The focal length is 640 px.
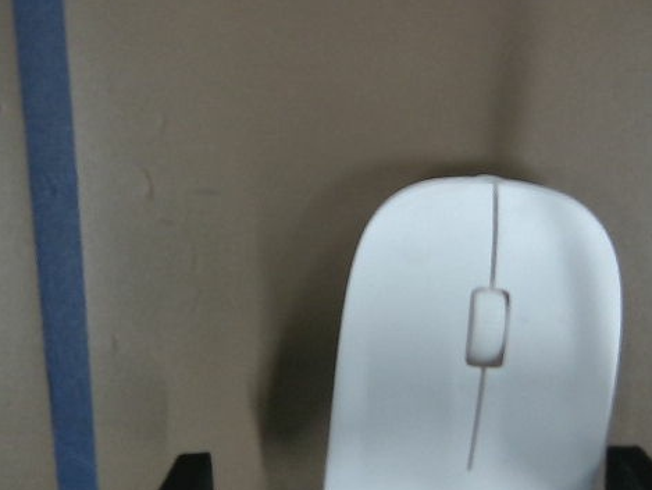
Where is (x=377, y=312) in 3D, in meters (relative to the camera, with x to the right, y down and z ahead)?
(0.010, 0.013, 0.124)

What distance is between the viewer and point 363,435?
13.0 centimetres

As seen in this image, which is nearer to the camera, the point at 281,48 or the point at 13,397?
the point at 281,48

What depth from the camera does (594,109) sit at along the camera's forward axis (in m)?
0.129

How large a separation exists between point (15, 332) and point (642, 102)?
14.7cm

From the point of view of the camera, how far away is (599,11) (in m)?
0.123

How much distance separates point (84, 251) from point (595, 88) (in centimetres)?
11.5

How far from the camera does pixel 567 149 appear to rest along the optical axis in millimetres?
132

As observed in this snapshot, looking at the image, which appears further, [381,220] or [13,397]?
[13,397]

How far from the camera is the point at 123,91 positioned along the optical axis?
13.3cm

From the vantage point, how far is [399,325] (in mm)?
124

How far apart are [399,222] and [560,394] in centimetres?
4.7

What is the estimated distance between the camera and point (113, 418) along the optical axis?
160mm

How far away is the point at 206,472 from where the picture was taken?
0.142 m

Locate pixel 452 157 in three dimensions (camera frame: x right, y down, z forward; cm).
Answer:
(2.7, -1.8, 13.4)

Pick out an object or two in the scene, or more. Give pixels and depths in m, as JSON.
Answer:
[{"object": "mouse", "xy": [480, 358], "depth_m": 0.125}]

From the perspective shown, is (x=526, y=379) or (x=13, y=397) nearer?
(x=526, y=379)

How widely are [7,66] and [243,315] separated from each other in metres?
0.071
